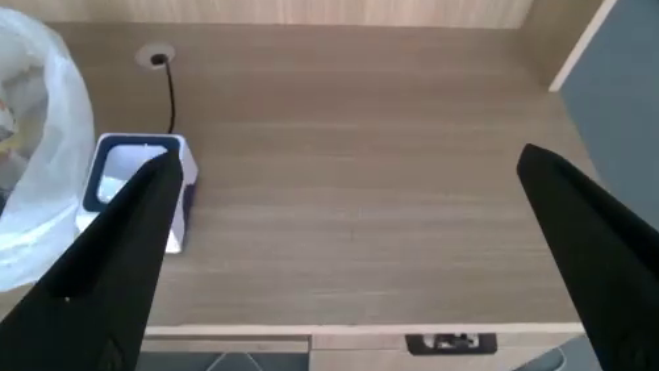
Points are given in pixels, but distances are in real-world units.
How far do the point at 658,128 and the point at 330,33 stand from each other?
154.0 centimetres

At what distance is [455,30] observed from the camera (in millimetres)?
711

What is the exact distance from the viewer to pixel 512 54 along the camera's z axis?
26.86 inches

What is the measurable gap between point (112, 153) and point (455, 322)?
396mm

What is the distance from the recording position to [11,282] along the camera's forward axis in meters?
0.405

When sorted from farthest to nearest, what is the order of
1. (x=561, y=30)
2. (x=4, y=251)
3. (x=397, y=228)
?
1. (x=561, y=30)
2. (x=397, y=228)
3. (x=4, y=251)

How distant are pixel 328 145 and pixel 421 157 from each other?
0.121 meters

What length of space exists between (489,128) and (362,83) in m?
0.188

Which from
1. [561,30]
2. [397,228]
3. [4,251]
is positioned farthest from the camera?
[561,30]

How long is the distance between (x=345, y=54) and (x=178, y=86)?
0.254m

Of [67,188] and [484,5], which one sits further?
[484,5]

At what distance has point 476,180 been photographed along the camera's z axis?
0.533 meters

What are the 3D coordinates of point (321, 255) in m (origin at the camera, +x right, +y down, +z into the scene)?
(-0.010, 0.076, 0.461)

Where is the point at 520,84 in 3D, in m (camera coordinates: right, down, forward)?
(0.285, -0.151, 0.643)

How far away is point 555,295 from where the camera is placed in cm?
45.3

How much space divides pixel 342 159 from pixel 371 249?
12.6cm

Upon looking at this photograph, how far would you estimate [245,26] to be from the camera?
0.680 meters

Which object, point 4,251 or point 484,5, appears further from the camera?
point 484,5

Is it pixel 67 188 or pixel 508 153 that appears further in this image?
pixel 508 153

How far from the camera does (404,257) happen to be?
468 millimetres

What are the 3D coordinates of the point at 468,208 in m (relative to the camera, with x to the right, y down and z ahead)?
(0.164, 0.027, 0.509)

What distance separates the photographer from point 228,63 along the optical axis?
2.051ft

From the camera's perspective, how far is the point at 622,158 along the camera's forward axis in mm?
1521
